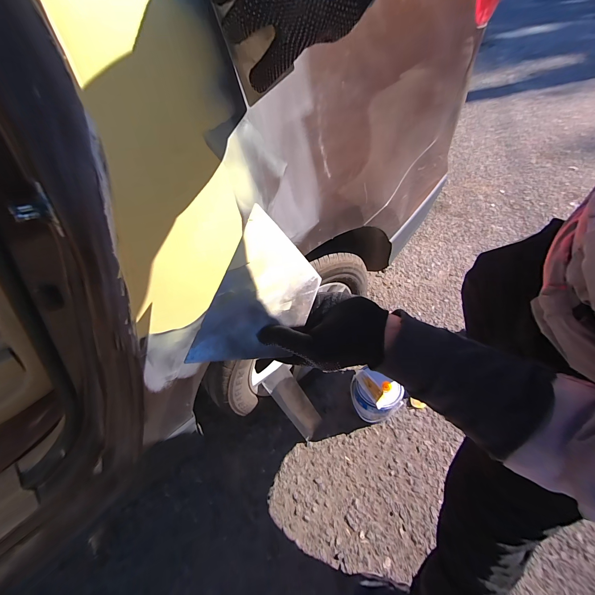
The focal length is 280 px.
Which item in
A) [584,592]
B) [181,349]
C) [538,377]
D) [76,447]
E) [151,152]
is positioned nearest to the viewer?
[538,377]

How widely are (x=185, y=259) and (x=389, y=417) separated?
91.7cm

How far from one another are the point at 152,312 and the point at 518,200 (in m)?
2.159

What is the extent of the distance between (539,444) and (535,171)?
240.2cm

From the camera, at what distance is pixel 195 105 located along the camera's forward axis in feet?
1.085

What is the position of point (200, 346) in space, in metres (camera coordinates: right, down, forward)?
(-0.099, 0.050, 0.280)

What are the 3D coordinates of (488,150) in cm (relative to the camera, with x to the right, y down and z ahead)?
(146.0, -112.5, 210.8)

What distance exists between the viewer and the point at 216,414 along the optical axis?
1.015 m

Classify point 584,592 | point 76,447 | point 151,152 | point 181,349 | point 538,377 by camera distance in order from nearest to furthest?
point 538,377 → point 151,152 → point 181,349 → point 76,447 → point 584,592

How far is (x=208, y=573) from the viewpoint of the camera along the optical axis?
0.802m

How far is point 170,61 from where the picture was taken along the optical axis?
306 millimetres

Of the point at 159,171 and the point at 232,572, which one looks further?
the point at 232,572

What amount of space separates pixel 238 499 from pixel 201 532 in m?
0.136

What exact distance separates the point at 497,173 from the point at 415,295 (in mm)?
1323

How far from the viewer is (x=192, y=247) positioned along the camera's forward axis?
39.4 centimetres

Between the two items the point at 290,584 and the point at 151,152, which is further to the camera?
the point at 290,584

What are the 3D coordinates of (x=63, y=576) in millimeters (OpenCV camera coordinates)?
(-678, 807, 798)

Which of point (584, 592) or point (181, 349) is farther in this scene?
point (584, 592)

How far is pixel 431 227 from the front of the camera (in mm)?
1628

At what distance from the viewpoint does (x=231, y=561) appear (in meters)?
0.822

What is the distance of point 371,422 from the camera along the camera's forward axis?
0.983 metres

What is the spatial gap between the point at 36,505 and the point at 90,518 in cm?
12.5

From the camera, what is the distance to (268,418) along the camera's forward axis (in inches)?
40.68
